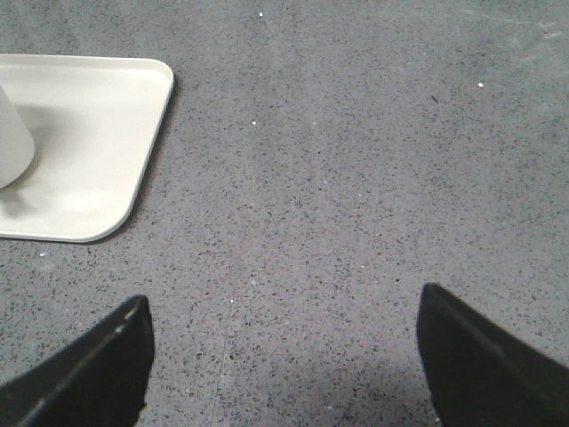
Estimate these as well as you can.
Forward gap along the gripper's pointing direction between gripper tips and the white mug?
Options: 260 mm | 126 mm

260 mm

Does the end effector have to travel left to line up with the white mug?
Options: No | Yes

Yes

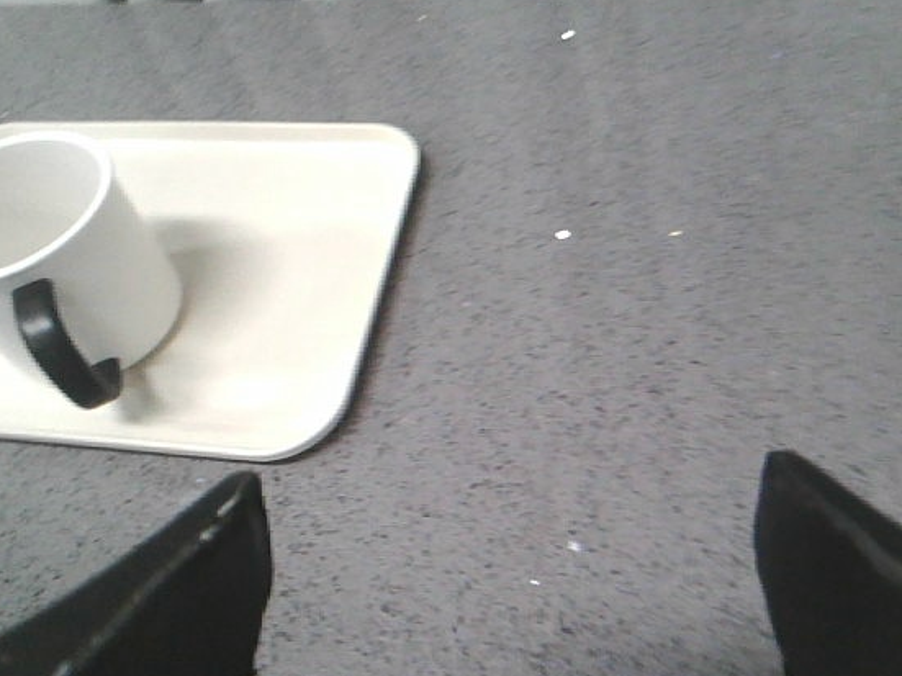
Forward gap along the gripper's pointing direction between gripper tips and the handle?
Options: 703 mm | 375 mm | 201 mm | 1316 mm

201 mm

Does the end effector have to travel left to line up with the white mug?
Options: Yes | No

Yes

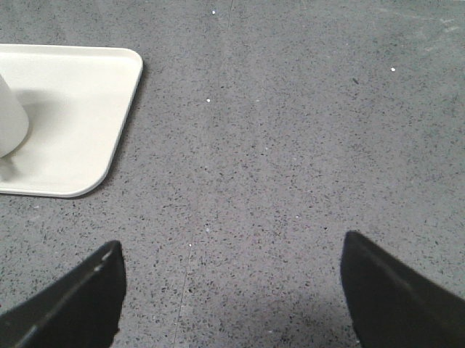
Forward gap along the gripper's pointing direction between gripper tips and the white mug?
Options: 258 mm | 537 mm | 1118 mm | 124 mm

258 mm

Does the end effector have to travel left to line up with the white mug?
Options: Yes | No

Yes

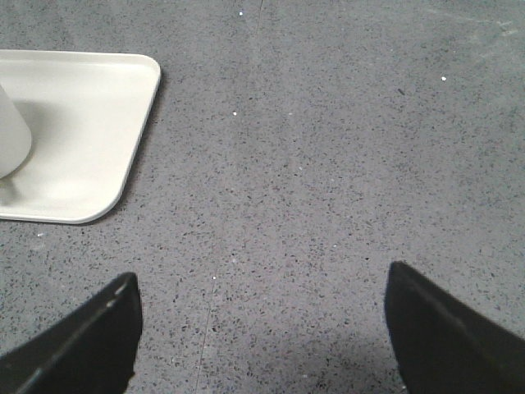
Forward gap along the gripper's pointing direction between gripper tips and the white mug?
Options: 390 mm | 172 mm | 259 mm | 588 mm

259 mm

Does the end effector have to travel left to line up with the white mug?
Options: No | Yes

Yes

